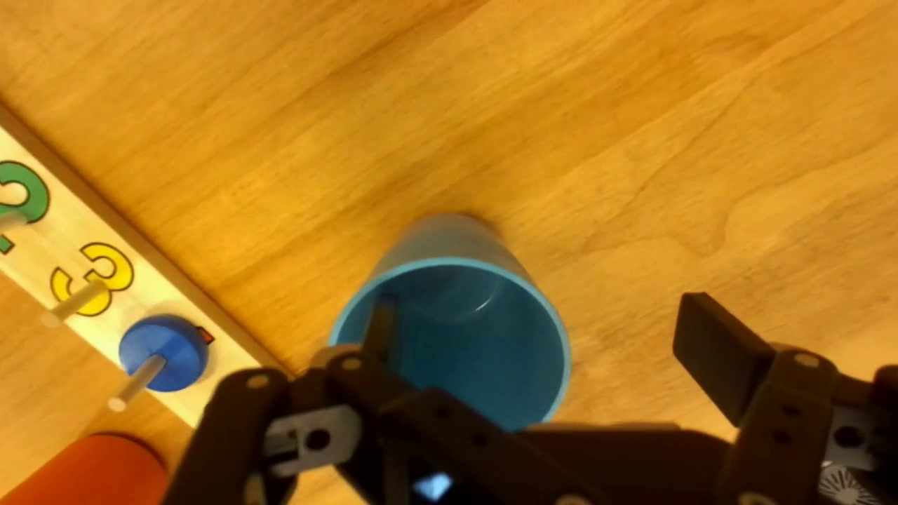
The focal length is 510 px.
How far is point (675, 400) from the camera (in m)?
0.266
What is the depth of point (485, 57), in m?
0.206
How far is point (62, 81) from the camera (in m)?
0.211
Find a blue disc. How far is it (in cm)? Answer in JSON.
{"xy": [163, 353], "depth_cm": 23.3}
